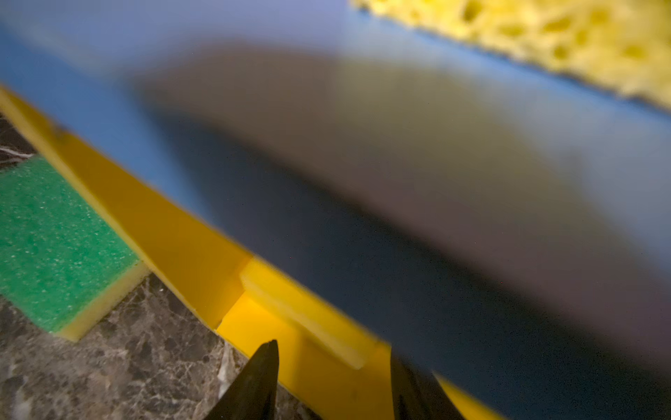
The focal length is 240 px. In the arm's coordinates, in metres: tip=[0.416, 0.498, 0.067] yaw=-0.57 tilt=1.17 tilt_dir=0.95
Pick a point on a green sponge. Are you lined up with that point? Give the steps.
Green sponge: pixel (71, 268)
Where the gripper would land if lowered vertically: (322, 368)
Gap right in the picture ≈ -0.135 m
Gap up in the picture ≈ 0.040 m
Picture right, in the arm's axes = (cos(yaw), sin(yaw)) = (cos(-0.57), sin(-0.57)) = (0.842, -0.540)
Picture up, in the arm's axes = (-sin(yaw), cos(yaw)) = (0.540, 0.842)
Move = gap right × picture right + gap up × picture up = -0.135 × (0.842, -0.540) + 0.040 × (0.540, 0.842) = (-0.092, 0.107) m
New position = tip + move = (0.416, 0.498) + (-0.092, 0.107) = (0.324, 0.605) m
Distance to move = √((-0.092)² + 0.107²) = 0.141 m
Lined up (within 0.02 m)? 0.141 ≥ 0.02, so no
